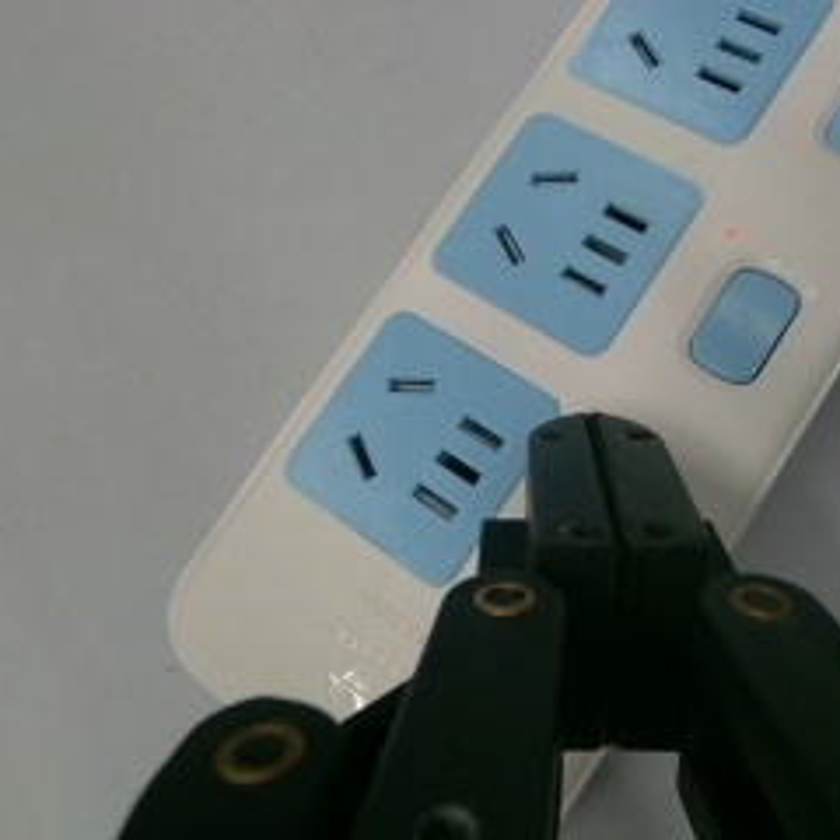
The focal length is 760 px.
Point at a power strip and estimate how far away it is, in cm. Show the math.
Location: (649, 271)
Edges: (434, 214), (783, 460)
Apparent span = sqrt((783 - 434)^2 + (460 - 214)^2) = 427 px
True span ≈ 6.9 cm
Depth = focal length * true span / apparent span = 760 * 6.9 / 427 = 12.3 cm
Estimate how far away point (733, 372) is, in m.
0.11
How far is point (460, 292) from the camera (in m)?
0.12
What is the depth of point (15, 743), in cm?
15.3
